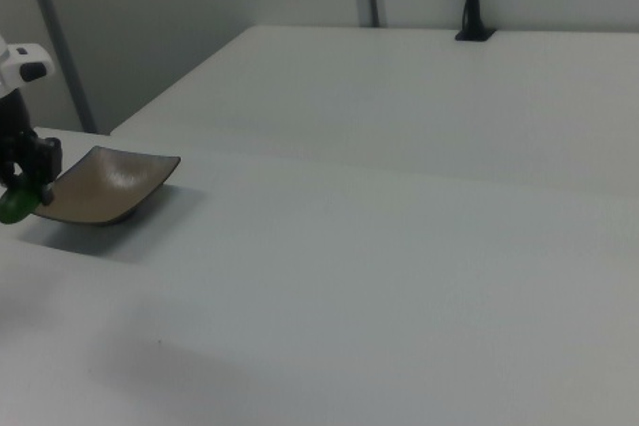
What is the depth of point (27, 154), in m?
1.094
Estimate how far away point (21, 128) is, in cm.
106.7
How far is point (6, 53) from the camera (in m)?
1.021
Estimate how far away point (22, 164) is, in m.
1.098
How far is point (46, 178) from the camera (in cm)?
111.0
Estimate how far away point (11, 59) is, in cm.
102.5
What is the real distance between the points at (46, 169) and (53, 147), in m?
0.033
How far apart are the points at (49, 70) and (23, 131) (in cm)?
8.9
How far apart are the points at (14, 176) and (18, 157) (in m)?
0.072
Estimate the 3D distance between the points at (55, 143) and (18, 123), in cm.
5.4
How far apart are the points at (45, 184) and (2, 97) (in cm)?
14.9
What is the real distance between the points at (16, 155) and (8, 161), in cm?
3.0
